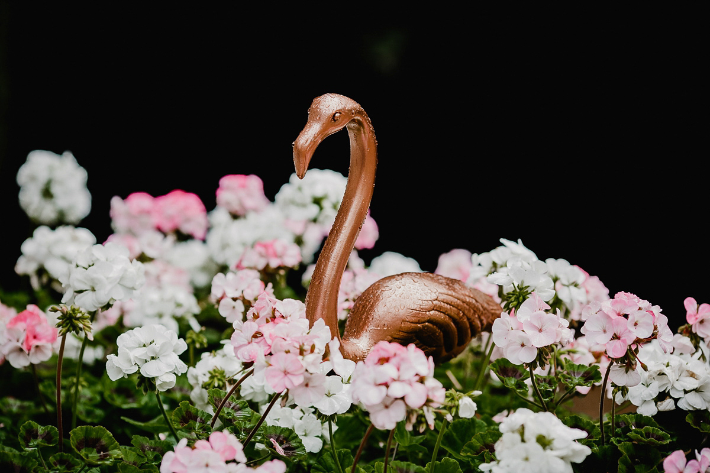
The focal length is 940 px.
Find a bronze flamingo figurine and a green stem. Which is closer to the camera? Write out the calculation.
Bronze flamingo figurine: pixel (389, 295), depth: about 140.6 cm
Green stem: pixel (60, 393), depth: about 122.0 cm
Depths: 122.0 < 140.6
Closer: green stem
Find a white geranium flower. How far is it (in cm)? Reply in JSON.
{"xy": [102, 277], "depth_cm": 129.7}
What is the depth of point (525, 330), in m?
1.14
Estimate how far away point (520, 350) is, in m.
1.14
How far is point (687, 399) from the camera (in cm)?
122.3
